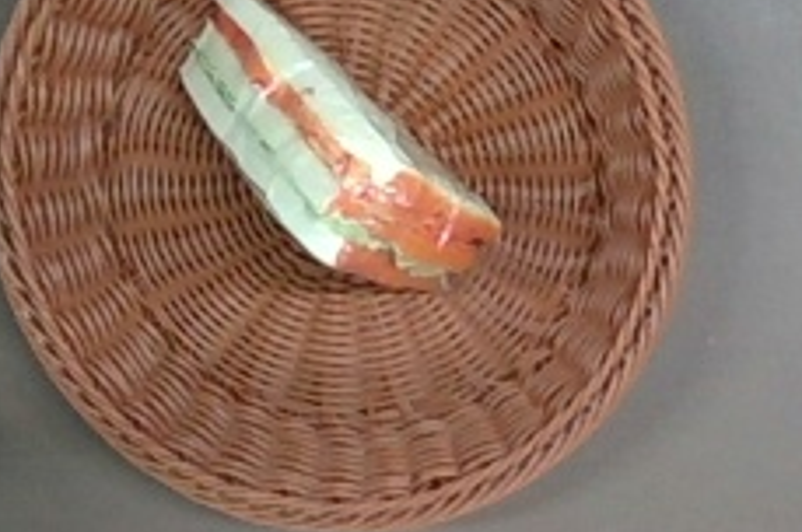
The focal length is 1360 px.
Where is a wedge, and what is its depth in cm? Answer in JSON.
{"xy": [330, 134], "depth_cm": 50.0}
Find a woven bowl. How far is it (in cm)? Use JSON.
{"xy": [565, 365], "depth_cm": 59.9}
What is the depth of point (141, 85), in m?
0.591
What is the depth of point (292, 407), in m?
0.618
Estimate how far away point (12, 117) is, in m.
0.554
